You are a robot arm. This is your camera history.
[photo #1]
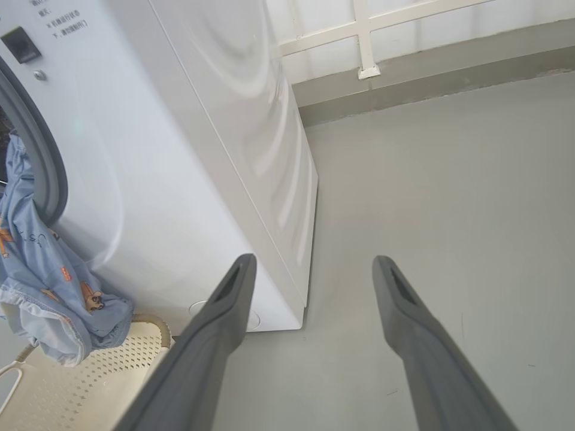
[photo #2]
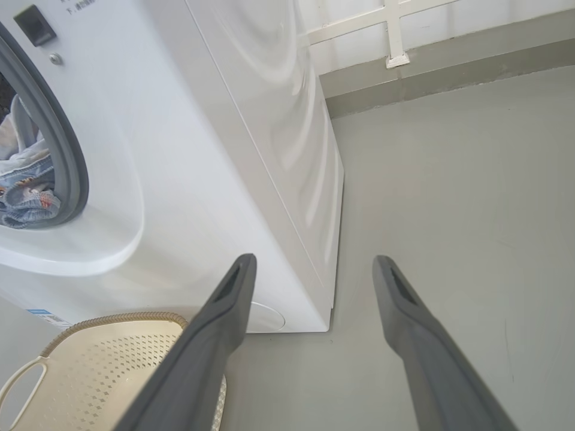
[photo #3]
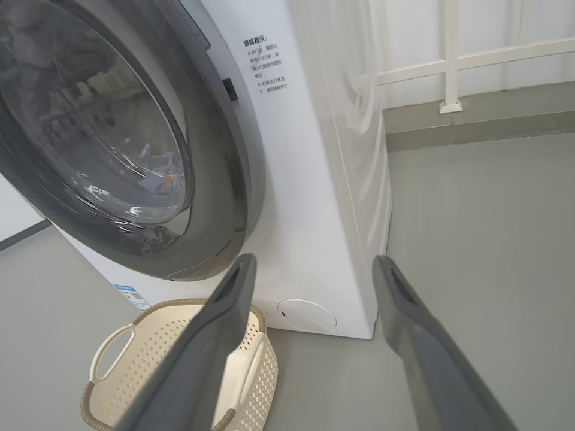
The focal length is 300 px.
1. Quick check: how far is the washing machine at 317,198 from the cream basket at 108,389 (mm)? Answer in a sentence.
The distance of the washing machine at 317,198 from the cream basket at 108,389 is about 455 millimetres.
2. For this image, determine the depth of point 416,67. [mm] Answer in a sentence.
The depth of point 416,67 is 840 millimetres.
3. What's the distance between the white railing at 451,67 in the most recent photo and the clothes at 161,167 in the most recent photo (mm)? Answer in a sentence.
The distance separating the white railing at 451,67 in the most recent photo and the clothes at 161,167 in the most recent photo is roughly 852 millimetres.
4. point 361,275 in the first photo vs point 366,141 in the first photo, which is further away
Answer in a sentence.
Seen from the camera, of point 361,275 in the first photo and point 366,141 in the first photo the further one is point 366,141 in the first photo.
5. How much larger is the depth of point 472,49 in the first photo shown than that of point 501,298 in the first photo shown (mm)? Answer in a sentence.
The difference in camera distance, point 472,49 in the first photo shown minus point 501,298 in the first photo shown, is 430 millimetres.
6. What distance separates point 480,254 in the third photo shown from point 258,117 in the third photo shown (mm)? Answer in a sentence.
The straight-line distance between point 480,254 in the third photo shown and point 258,117 in the third photo shown is 503 millimetres.
